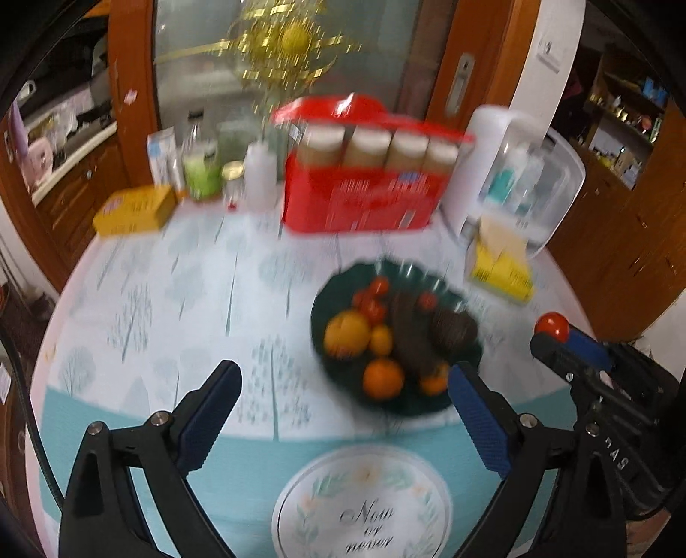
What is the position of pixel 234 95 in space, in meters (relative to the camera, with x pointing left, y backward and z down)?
(0.220, -0.399, -0.403)

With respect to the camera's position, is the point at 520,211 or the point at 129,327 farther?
the point at 520,211

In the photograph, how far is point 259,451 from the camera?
0.24 m

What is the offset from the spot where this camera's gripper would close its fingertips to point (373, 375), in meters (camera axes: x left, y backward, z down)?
(-0.035, -0.144, 0.057)

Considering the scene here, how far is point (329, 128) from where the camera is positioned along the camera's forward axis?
303 millimetres

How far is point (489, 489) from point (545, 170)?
0.60 meters

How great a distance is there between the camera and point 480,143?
360mm

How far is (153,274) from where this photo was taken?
0.35m

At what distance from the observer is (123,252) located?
1.211ft

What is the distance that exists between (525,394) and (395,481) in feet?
0.80

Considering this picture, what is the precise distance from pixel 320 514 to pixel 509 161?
670mm

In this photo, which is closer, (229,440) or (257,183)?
(229,440)

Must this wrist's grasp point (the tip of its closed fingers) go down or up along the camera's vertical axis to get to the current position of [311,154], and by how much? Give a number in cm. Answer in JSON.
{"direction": "up", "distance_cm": 21.3}

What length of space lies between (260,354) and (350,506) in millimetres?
210

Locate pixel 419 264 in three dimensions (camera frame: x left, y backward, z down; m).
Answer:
(-0.137, -0.447, -0.046)

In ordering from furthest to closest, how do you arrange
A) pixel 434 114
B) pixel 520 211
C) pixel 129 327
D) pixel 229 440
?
pixel 434 114 → pixel 520 211 → pixel 129 327 → pixel 229 440

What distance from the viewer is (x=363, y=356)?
0.32 m

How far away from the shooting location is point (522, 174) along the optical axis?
1.373 ft

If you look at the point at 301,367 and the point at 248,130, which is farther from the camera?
the point at 248,130

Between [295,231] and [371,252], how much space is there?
0.447 feet

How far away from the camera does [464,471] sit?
243 mm

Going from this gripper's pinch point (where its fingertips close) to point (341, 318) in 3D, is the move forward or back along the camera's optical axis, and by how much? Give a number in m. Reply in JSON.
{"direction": "forward", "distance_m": 0.168}

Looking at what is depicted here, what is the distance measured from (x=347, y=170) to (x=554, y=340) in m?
0.32

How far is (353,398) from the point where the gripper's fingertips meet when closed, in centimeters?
15.7

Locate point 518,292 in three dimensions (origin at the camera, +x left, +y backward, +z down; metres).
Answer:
(-0.314, -0.393, 0.002)

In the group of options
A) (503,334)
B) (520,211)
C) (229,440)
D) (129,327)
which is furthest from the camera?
(520,211)

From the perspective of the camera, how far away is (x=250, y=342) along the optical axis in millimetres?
316
